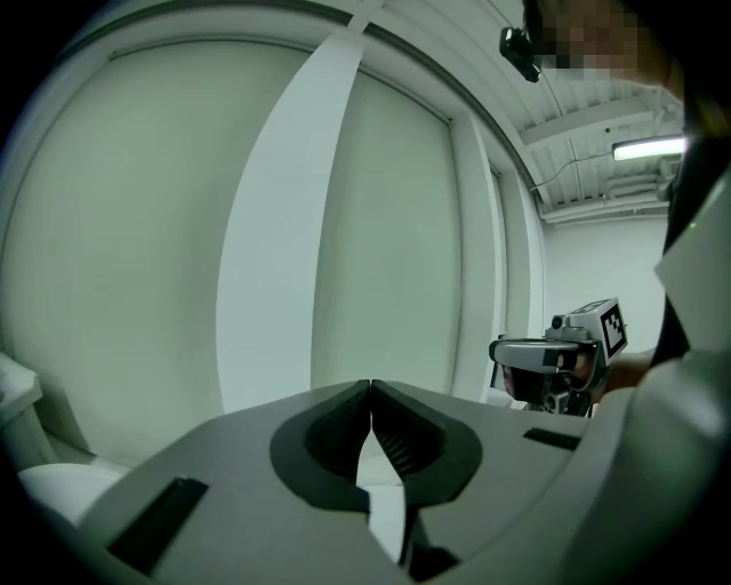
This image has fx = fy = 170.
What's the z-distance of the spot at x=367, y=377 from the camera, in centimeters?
The spot at x=367, y=377 sits about 62.2 cm away.
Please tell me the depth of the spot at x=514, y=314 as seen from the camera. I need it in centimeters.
Roughly 129.3 cm.
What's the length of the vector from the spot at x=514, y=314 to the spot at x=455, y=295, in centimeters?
Best guess: 98.8 cm.
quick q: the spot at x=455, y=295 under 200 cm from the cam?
yes
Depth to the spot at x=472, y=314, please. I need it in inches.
Close to 33.1 in.
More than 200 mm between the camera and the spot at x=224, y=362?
yes
